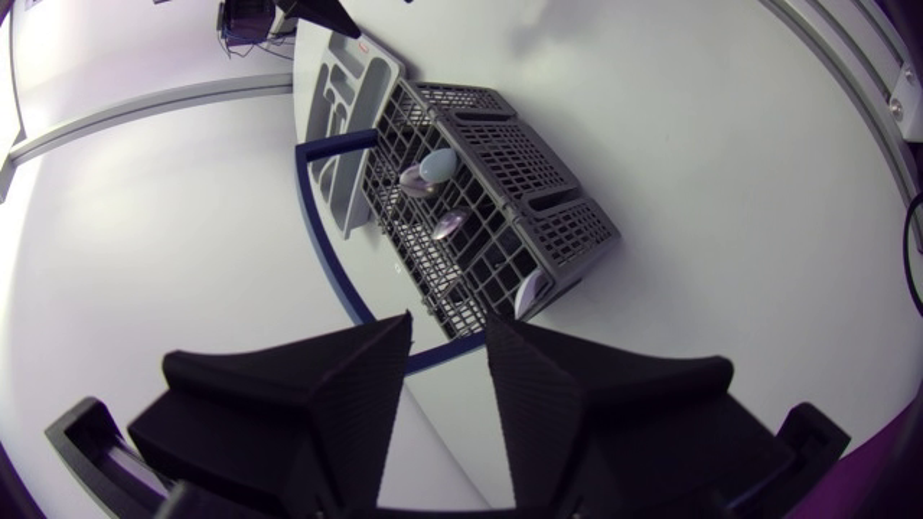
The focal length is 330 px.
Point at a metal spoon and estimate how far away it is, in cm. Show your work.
Position in the image: (453, 218)
Edges: (433, 238), (464, 208)
Apparent size = sqrt((464 - 433)^2 + (238 - 208)^2) = 43 px
Actual size: about 3.0 cm
Distance from the camera = focal length * actual size / apparent size = 330 * 3.0 / 43 = 23.0 cm
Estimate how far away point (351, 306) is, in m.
0.200
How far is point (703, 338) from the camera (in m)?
0.212
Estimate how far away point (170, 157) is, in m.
0.808
